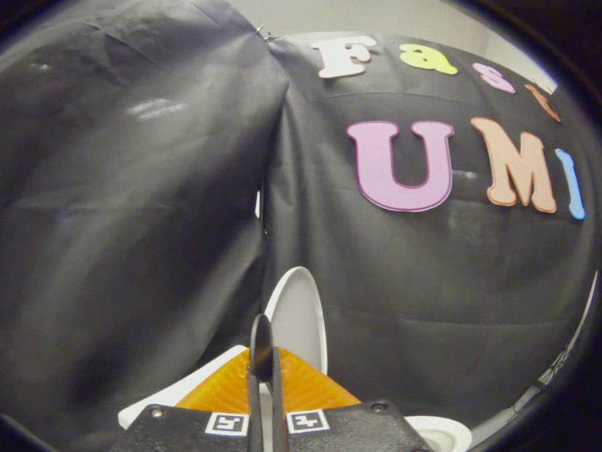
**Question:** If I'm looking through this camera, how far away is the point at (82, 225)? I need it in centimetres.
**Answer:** 18.4 centimetres.

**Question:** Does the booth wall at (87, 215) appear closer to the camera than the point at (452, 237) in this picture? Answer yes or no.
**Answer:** yes

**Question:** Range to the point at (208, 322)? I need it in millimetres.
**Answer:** The point at (208, 322) sits about 323 millimetres away.

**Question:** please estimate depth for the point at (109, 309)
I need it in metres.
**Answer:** The point at (109, 309) sits about 0.192 metres away.

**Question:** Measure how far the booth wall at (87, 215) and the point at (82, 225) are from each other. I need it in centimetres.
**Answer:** It comes to 1.5 centimetres.

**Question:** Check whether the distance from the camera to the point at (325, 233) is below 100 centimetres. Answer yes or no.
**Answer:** yes

